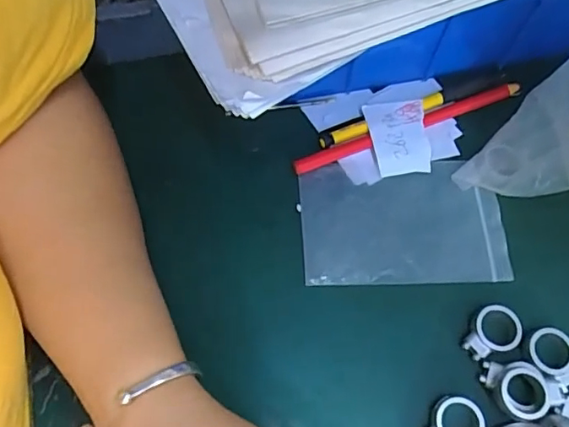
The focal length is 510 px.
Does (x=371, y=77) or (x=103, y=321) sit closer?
(x=103, y=321)

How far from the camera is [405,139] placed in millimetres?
330

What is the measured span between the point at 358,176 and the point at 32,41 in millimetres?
196

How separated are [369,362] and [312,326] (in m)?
0.037

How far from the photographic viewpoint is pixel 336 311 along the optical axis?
0.294 metres

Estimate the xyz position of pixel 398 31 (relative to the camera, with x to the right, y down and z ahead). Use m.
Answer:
(0.052, -0.083, 0.235)

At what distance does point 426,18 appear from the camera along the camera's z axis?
0.767ft

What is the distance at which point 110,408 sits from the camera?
8.61 inches

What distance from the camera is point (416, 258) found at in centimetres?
30.9

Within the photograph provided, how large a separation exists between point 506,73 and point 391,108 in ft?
0.283

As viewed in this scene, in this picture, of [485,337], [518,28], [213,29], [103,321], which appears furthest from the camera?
[518,28]

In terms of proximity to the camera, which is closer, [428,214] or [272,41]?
[272,41]

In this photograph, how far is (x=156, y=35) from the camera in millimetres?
322

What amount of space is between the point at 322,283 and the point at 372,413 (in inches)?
2.95

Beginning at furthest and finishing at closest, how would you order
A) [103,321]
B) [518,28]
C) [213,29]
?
[518,28] → [213,29] → [103,321]

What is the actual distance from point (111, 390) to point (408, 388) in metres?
0.155

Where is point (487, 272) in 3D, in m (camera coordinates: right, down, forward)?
(0.121, 0.035, 0.305)

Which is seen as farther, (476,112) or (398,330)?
(476,112)

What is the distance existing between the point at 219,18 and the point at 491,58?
0.630 ft

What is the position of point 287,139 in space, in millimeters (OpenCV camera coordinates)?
(2, -49, 339)

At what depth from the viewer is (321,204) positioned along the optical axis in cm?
31.7

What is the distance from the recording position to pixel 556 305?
0.303 meters

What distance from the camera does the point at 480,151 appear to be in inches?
12.90
